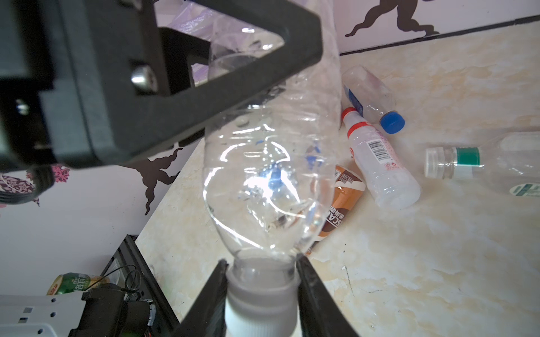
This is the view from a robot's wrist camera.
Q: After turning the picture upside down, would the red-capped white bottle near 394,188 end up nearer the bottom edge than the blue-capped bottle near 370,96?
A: no
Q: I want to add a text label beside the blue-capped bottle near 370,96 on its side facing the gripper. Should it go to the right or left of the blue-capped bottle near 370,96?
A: left
